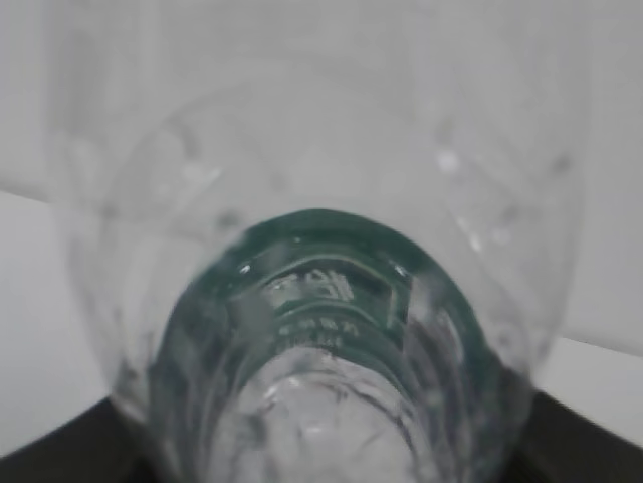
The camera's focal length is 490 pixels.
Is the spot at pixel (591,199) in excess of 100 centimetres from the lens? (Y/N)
N.

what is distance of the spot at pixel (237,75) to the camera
36.1 centimetres.

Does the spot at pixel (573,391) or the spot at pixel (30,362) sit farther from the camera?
The spot at pixel (573,391).

